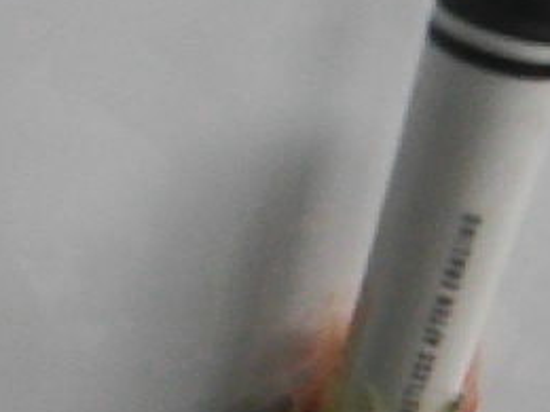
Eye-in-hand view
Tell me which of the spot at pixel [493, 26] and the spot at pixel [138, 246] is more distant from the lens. spot at pixel [138, 246]
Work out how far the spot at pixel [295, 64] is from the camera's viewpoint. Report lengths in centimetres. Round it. 12
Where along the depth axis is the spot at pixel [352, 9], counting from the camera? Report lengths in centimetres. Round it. 12
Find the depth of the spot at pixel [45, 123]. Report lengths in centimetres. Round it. 11
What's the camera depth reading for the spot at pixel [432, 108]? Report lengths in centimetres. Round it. 11
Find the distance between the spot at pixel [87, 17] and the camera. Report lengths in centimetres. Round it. 11
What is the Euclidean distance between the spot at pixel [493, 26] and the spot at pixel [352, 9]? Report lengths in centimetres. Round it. 2
